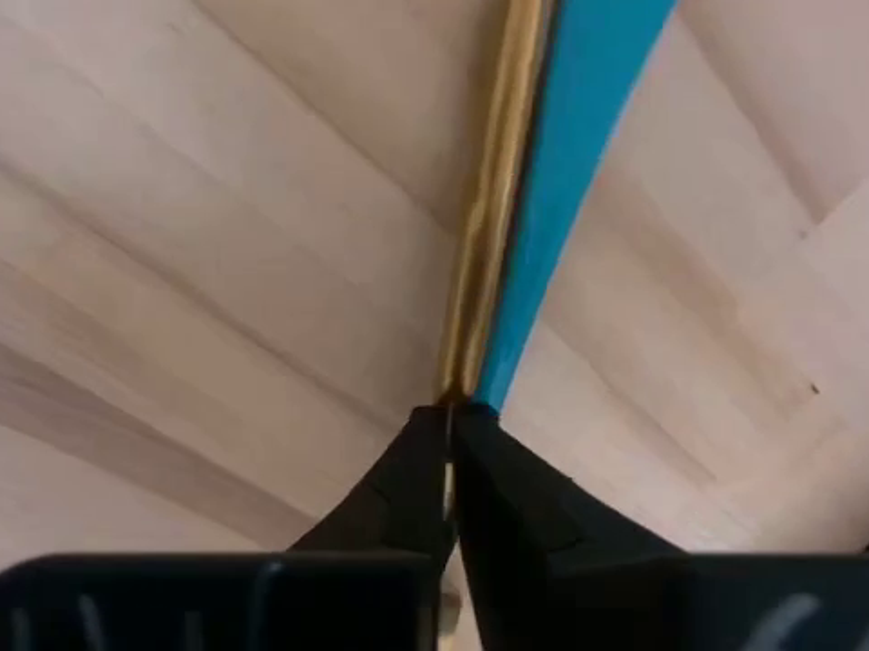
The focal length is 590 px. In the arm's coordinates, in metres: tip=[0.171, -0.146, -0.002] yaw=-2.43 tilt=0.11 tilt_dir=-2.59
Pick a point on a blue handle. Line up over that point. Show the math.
Blue handle: at (534, 288)
Where the gripper would land: (446, 403)
Offset right in the image ≈ 0.014 m
Offset up in the image ≈ 0.024 m
Image right, in the arm's axes = (cos(yaw), sin(yaw)) = (cos(-2.43), sin(-2.43)) = (-0.757, -0.653)
Image up, in the arm's axes = (-sin(yaw), cos(yaw)) = (0.653, -0.757)
Move = offset right × image right + offset up × image up = 0.014 × (-0.757, -0.653) + 0.024 × (0.653, -0.757) = (0.005, -0.027) m
New position = tip + move = (0.171, -0.146) + (0.005, -0.027) = (0.176, -0.173) m
Distance to move = √(0.005² + (-0.027)²) = 0.027 m
Lined up already (within 0.02 m)? 0.027 ≥ 0.02, so no
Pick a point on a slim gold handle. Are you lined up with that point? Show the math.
Slim gold handle: at (455, 369)
Where the gripper would land: (446, 403)
Offset right in the image ≈ 0.001 m
Offset up in the image ≈ 0.009 m
Image right, in the arm's axes = (cos(yaw), sin(yaw)) = (cos(-2.43), sin(-2.43)) = (-0.757, -0.653)
Image up, in the arm's axes = (-sin(yaw), cos(yaw)) = (0.653, -0.757)
Move = offset right × image right + offset up × image up = 0.001 × (-0.757, -0.653) + 0.009 × (0.653, -0.757) = (0.005, -0.007) m
New position = tip + move = (0.171, -0.146) + (0.005, -0.007) = (0.176, -0.153) m
Distance to move = √(0.005² + (-0.007)²) = 0.009 m
Lined up (within 0.02 m)? 0.009 < 0.02, so yes
